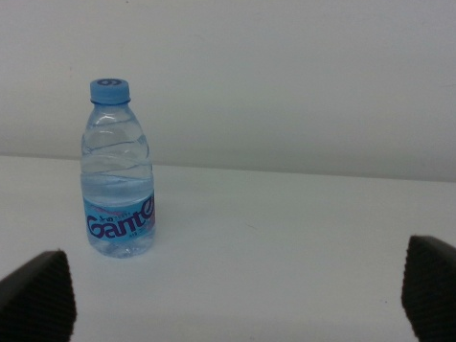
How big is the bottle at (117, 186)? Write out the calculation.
Real size ≈ 17.0 cm
Endpoints: (109, 79), (123, 257)
Size in pixels = √((123 − 109)² + (257 − 79)²) = 179 px
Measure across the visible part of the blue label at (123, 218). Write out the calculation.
Real size ≈ 6.5 cm
Endpoints: (86, 221), (154, 217)
Size in pixels = √((154 − 86)² + (221 − 217)²) = 68 px
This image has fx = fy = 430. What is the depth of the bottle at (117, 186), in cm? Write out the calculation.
Depth = focal length × real size / size in pixels = 430 × 17.0 / 179 = 40.8 cm
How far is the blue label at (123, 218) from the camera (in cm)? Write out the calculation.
Depth = focal length × real size / size in pixels = 430 × 6.5 / 68 = 41.1 cm
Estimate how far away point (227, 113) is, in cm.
62.5
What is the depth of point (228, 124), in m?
0.632
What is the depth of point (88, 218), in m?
0.414
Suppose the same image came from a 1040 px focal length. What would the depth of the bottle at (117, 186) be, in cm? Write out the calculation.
Depth = focal length × real size / size in pixels = 1040 × 17.0 / 179 = 98.8 cm
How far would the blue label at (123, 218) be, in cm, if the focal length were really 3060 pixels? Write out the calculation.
Depth = focal length × real size / size in pixels = 3060 × 6.5 / 68 = 292.5 cm
